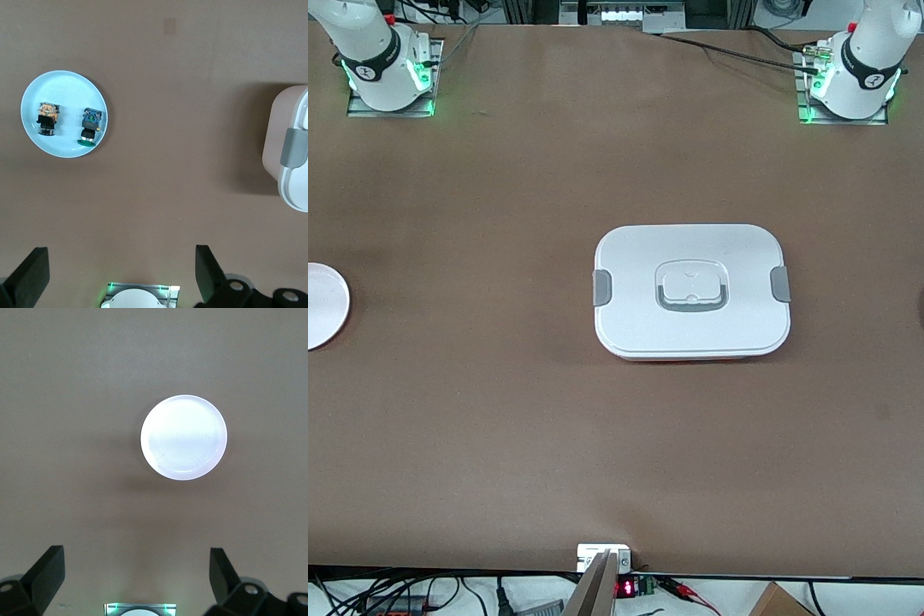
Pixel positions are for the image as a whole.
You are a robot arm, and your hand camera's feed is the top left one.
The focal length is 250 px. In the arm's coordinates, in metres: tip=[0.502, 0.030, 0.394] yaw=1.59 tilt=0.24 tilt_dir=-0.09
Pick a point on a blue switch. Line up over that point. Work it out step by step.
Blue switch: at (91, 126)
Spot straight below the gripper: (139, 127)
Error right in the image ≈ -0.100 m
Error up in the image ≈ 0.010 m
Image right, in the arm's axes = (cos(yaw), sin(yaw)) = (cos(1.59), sin(1.59)) = (-0.019, 1.000)
Image up, in the arm's axes = (-sin(yaw), cos(yaw)) = (-1.000, -0.019)
Move = error right × image right + error up × image up = -0.100 × (-0.019, 1.000) + 0.010 × (-1.000, -0.019) = (-0.008, -0.100) m
Goal = tip + move = (0.502, 0.030) + (-0.008, -0.100) = (0.494, -0.070) m
Distance to move = √((-0.008)² + (-0.100)²) = 0.100 m
Lined up before the move (within 0.02 m)? 0.100 ≥ 0.02, so no
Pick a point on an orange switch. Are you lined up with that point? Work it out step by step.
Orange switch: at (46, 119)
Spot straight below the gripper: (139, 127)
Error right in the image ≈ -0.191 m
Error up in the image ≈ 0.025 m
Image right, in the arm's axes = (cos(yaw), sin(yaw)) = (cos(1.59), sin(1.59)) = (-0.019, 1.000)
Image up, in the arm's axes = (-sin(yaw), cos(yaw)) = (-1.000, -0.019)
Move = error right × image right + error up × image up = -0.191 × (-0.019, 1.000) + 0.025 × (-1.000, -0.019) = (-0.021, -0.191) m
Goal = tip + move = (0.502, 0.030) + (-0.021, -0.191) = (0.481, -0.161) m
Distance to move = √((-0.021)² + (-0.191)²) = 0.192 m
Lined up (within 0.02 m)? 0.192 ≥ 0.02, so no
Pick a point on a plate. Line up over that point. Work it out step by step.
Plate: at (63, 87)
Spot straight below the gripper: (139, 127)
Error right in the image ≈ -0.157 m
Error up in the image ≈ 0.087 m
Image right, in the arm's axes = (cos(yaw), sin(yaw)) = (cos(1.59), sin(1.59)) = (-0.019, 1.000)
Image up, in the arm's axes = (-sin(yaw), cos(yaw)) = (-1.000, -0.019)
Move = error right × image right + error up × image up = -0.157 × (-0.019, 1.000) + 0.087 × (-1.000, -0.019) = (-0.084, -0.159) m
Goal = tip + move = (0.502, 0.030) + (-0.084, -0.159) = (0.418, -0.129) m
Distance to move = √((-0.084)² + (-0.159)²) = 0.180 m
Lined up before the move (within 0.02 m)? 0.180 ≥ 0.02, so no
